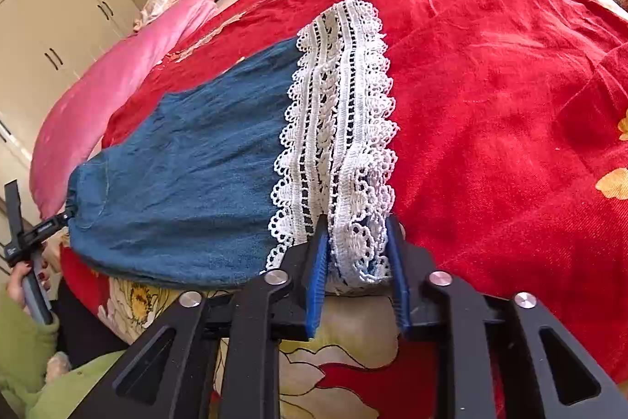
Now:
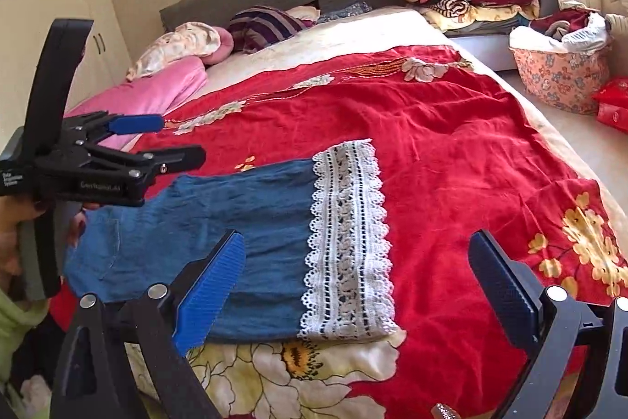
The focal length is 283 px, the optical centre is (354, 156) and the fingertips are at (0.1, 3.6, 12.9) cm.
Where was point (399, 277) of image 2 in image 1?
[411, 180]
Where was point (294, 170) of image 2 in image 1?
[276, 52]
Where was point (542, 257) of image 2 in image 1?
out of view
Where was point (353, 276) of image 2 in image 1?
[328, 185]
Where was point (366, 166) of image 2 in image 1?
[362, 25]
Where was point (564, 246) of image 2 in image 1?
out of view
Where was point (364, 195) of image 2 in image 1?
[356, 59]
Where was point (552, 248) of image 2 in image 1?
out of view
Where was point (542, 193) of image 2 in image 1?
[621, 52]
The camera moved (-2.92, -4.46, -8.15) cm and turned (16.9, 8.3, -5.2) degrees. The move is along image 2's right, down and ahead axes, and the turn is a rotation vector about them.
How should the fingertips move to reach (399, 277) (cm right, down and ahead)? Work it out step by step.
Match in image 1: (411, 180)
Lens distortion: too large to triangulate
Depth ≈ 20.3 cm
Right of the camera ≈ 3.5 cm
Down from the camera ≈ 9.3 cm
From the fingertips = (right, down, depth) - fingertips = (3.5, 9.3, 20.3) - (0.1, 3.6, 12.9) = (3.4, 5.7, 7.4) cm
Between the fingers? no
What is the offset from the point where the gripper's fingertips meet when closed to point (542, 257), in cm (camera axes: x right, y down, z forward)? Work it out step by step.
Match in image 1: out of view, so can't triangulate
Depth ≈ 16.1 cm
Right of the camera ≈ 13.5 cm
Down from the camera ≈ 7.2 cm
From the fingertips = (right, down, depth) - fingertips = (13.5, 7.2, 16.1) - (0.1, 3.6, 12.9) = (13.4, 3.6, 3.2) cm
Between the fingers? no
